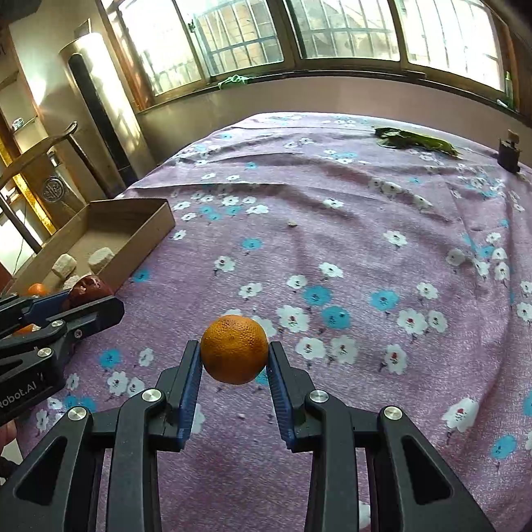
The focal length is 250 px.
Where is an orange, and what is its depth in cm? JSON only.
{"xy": [234, 348], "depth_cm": 10.6}
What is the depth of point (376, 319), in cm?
16.6
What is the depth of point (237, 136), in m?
0.551
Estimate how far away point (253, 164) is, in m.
0.406
